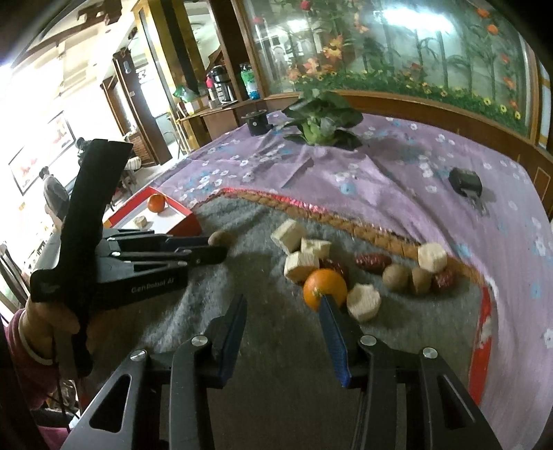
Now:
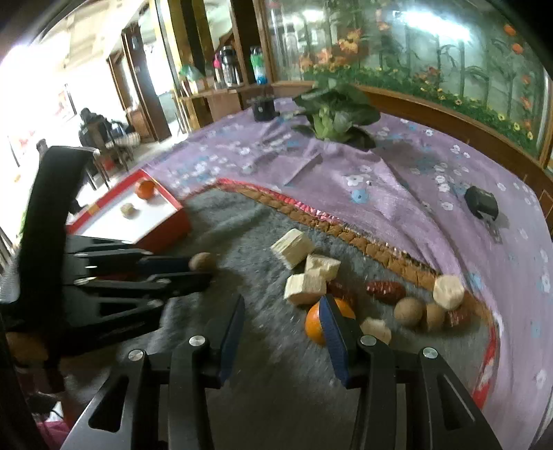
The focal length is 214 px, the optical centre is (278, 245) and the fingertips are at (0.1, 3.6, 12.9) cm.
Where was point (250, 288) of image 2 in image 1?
[255, 273]
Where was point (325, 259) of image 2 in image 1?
[317, 241]
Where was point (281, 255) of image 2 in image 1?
[279, 242]
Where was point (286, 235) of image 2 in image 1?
[283, 225]
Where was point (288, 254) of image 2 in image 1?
[285, 240]
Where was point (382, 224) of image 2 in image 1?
[367, 209]
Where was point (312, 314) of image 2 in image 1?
[307, 283]
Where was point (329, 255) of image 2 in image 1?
[322, 239]
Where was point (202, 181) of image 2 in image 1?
[207, 192]
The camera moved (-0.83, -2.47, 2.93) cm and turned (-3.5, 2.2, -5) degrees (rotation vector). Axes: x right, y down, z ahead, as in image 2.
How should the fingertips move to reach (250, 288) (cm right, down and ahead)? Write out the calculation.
In image 1: (255, 273)
Lens distortion: small
Without the rotation = (255, 273) rotated by (3.5, -2.2, 5) degrees = (245, 257)
Disparity in y = 257 - 288 = -31 px
Pixels from centre = 257 - 245 = 12 px
Depth = (focal length × move down - pixels from centre × move ahead) / disparity = (214 × (-2.47) - 12 × 2.93) / (-31) = (-528.58 - 35.16) / (-31) = -563.74 / (-31) = 18.2 cm
Right of the camera = (x - centre x) × depth / focal length = (250 - 278) × 18.2 / 214 = -2.4 cm
Down from the camera = (y - centre y) × depth / focal length = (288 - 245) × 18.2 / 214 = 3.7 cm
From the fingertips = (right, down, depth) - fingertips = (-2.4, 3.7, 18.2) - (0.1, 3.6, 12.9) = (-2.5, 0.1, 5.3) cm
Between the fingers? no
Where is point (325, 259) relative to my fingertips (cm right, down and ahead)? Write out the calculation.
In image 1: (317, 241)
Lens distortion: small
Without the rotation = (317, 241) rotated by (3.5, -2.2, 5) degrees = (309, 231)
Disparity in y = 231 - 259 = -28 px
Pixels from centre = 231 - 245 = -14 px
Depth = (focal length × move down - pixels from centre × move ahead) / disparity = (214 × (-2.47) - (-14) × 2.93) / (-28) = (-528.58 - (-41.02)) / (-28) = -487.56 / (-28) = 17.4 cm
Right of the camera = (x - centre x) × depth / focal length = (325 - 278) × 17.4 / 214 = 3.8 cm
Down from the camera = (y - centre y) × depth / focal length = (259 - 245) × 17.4 / 214 = 1.1 cm
From the fingertips = (right, down, depth) - fingertips = (3.8, 1.1, 17.4) - (0.1, 3.6, 12.9) = (3.7, -2.5, 4.5) cm
Between the fingers? no
